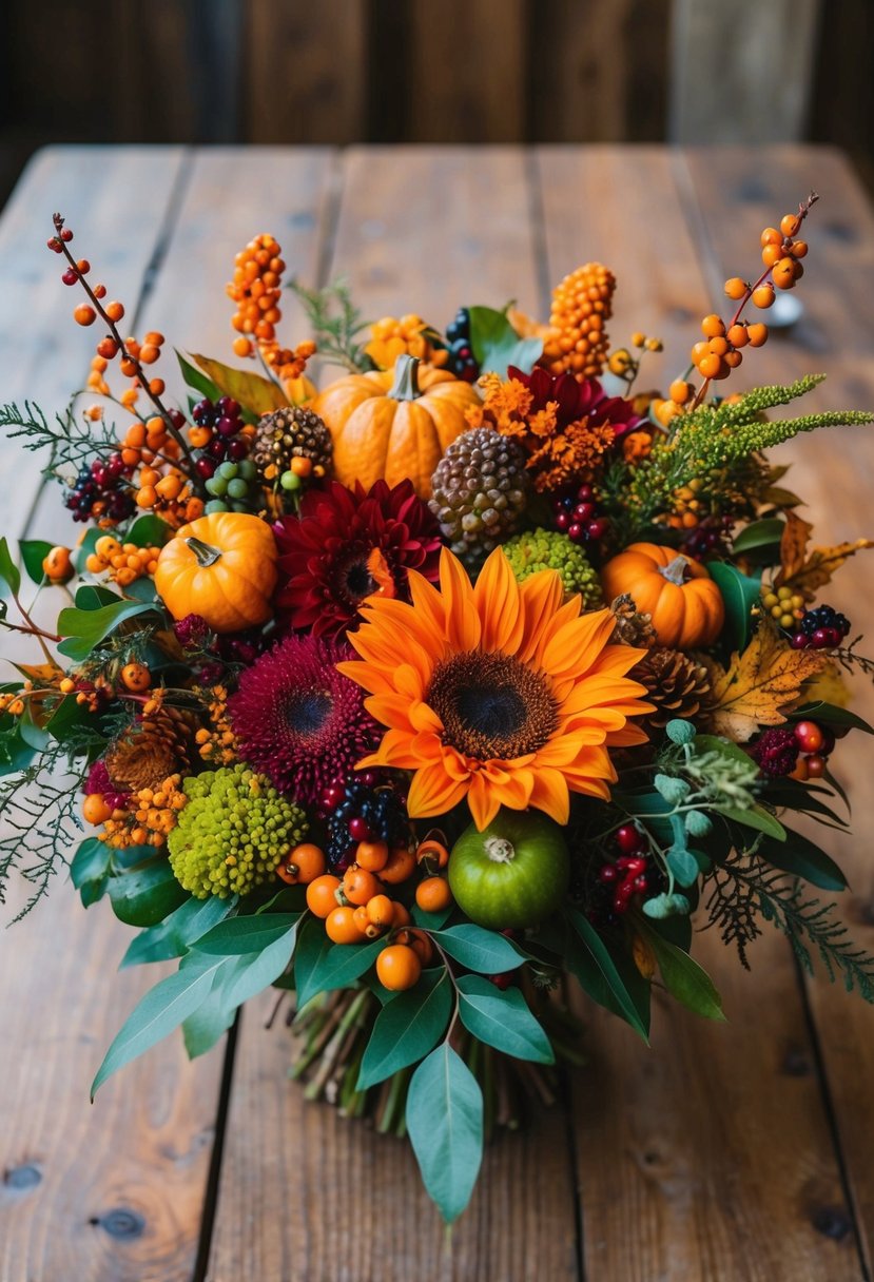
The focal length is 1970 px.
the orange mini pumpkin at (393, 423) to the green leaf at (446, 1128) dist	343 millimetres
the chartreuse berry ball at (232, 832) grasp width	61 millimetres
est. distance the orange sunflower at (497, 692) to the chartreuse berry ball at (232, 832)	140 millimetres
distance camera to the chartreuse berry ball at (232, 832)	882 millimetres
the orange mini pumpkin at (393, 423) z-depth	973 millimetres
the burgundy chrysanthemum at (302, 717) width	76 millimetres
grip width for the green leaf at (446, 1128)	32 millimetres
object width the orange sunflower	142 millimetres
